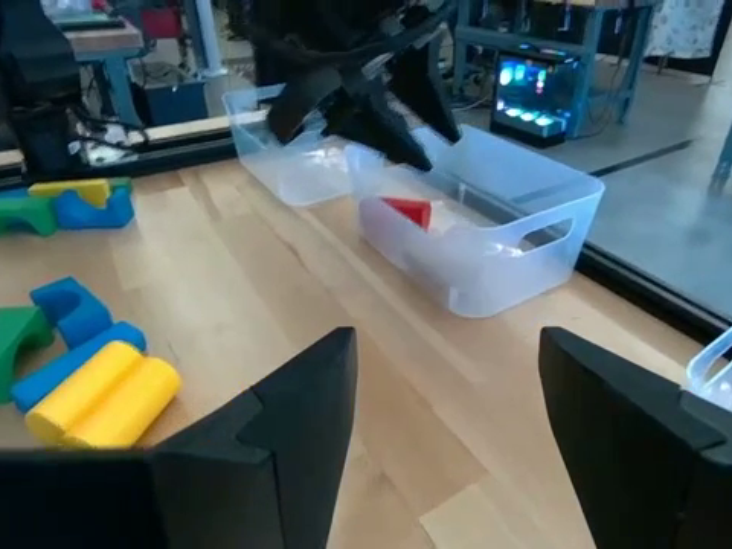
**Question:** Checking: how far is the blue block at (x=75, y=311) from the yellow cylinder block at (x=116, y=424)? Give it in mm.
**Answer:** 117 millimeters

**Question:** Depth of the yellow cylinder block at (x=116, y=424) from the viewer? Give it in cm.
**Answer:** 26.0 centimeters

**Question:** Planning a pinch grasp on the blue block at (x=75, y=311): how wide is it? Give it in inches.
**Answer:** 1.3 inches

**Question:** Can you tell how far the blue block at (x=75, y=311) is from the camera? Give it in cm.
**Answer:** 33.6 centimeters

